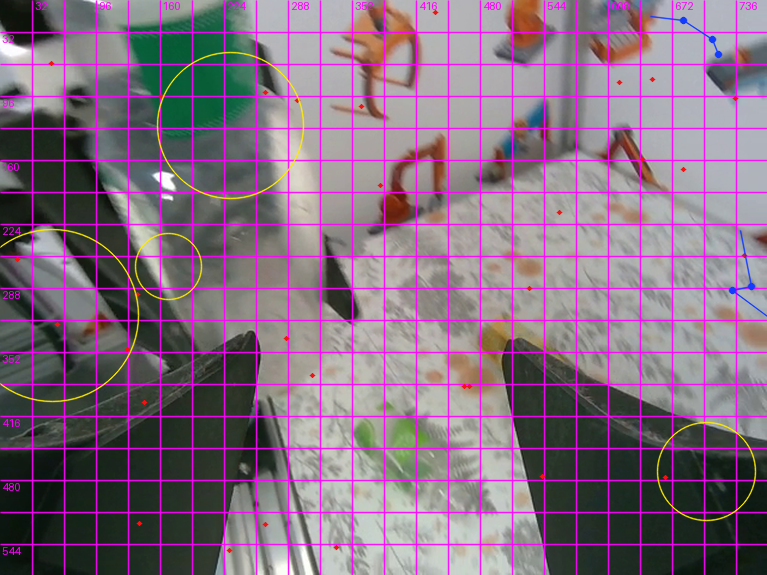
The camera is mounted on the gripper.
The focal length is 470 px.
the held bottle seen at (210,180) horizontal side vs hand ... left
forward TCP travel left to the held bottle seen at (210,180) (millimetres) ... 28
